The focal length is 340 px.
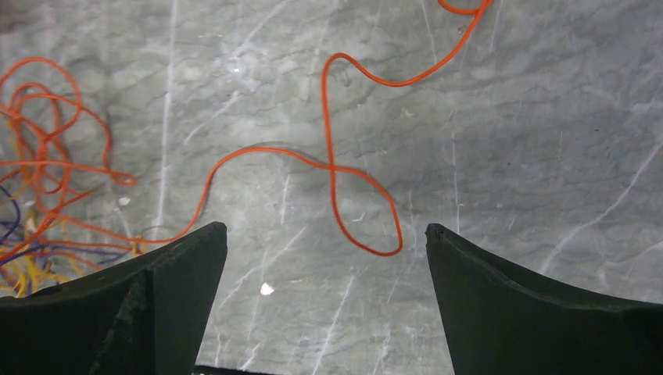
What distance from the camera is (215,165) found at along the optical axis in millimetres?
191

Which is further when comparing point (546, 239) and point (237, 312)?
point (237, 312)

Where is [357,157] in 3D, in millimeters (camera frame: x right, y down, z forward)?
(10, -15, 173)

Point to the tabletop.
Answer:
(508,156)

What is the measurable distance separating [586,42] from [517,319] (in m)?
0.125

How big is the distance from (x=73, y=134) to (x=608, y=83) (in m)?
0.281

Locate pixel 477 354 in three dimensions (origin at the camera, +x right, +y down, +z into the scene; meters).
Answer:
(0.039, 0.047, 0.094)

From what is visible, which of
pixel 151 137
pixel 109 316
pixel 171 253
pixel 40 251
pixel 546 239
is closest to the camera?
pixel 109 316

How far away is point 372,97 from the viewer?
161mm

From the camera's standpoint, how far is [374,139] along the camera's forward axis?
168mm

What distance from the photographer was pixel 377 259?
0.191m

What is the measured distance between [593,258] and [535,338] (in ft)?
0.436

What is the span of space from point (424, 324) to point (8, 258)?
12.17 inches

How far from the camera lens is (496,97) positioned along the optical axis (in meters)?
0.150

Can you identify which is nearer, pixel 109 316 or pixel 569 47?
pixel 109 316

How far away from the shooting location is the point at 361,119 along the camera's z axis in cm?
16.6

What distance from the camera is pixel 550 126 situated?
150mm

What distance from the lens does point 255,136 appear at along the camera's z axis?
0.180 meters
